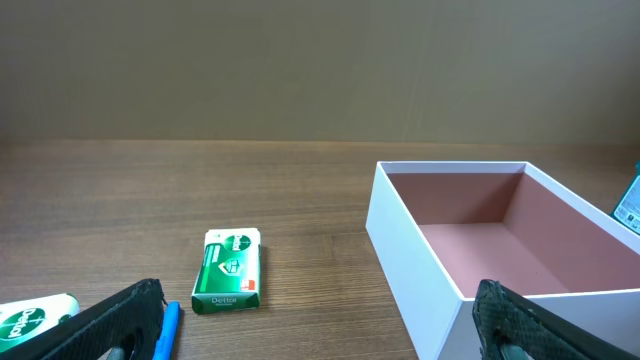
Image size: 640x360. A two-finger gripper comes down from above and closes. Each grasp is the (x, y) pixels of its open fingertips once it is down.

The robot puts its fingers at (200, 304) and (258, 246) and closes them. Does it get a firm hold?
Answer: No

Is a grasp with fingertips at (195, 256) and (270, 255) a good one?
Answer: Yes

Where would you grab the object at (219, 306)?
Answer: [[193, 274], [271, 271]]

